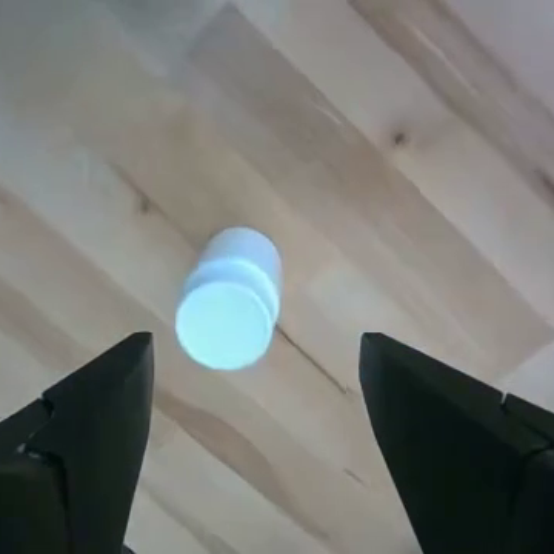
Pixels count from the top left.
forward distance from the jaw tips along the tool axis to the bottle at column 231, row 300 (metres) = 0.064
